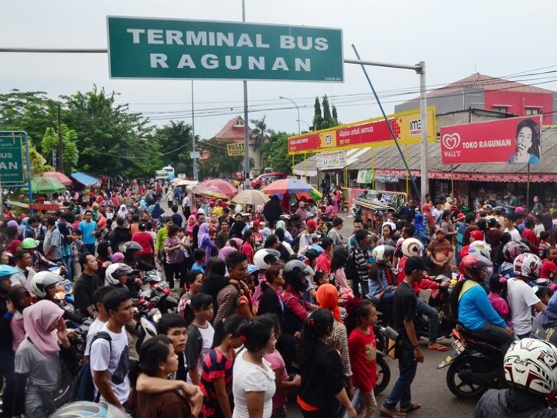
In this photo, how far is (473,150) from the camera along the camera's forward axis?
63.5 feet

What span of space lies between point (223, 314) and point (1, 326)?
2101 mm

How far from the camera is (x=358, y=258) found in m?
8.47

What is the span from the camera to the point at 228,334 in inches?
153

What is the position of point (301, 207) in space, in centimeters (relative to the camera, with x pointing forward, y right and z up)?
(1604, 72, 3)

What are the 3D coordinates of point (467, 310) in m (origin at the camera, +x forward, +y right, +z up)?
(5.50, 2.02, -1.09)

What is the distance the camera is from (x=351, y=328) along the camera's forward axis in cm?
556

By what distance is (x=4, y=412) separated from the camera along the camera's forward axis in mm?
4654

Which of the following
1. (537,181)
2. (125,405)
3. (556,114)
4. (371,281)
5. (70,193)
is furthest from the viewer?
(556,114)

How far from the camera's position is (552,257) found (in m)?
8.89

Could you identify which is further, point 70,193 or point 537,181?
point 70,193

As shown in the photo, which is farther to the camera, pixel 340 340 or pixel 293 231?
pixel 293 231

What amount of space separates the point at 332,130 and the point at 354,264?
757 inches

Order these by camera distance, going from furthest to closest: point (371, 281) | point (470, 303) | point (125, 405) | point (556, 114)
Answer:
1. point (556, 114)
2. point (371, 281)
3. point (470, 303)
4. point (125, 405)

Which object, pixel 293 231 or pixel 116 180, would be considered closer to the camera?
pixel 293 231

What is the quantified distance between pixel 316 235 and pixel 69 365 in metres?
6.31

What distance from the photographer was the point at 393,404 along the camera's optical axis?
5.43 metres

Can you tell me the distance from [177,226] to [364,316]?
6.88 metres

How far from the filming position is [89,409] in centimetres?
221

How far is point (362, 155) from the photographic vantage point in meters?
34.5

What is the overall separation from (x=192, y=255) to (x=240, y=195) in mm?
4203

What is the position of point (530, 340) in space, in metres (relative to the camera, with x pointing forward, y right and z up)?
(2.95, 1.45, -0.76)

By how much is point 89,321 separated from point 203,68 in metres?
5.24
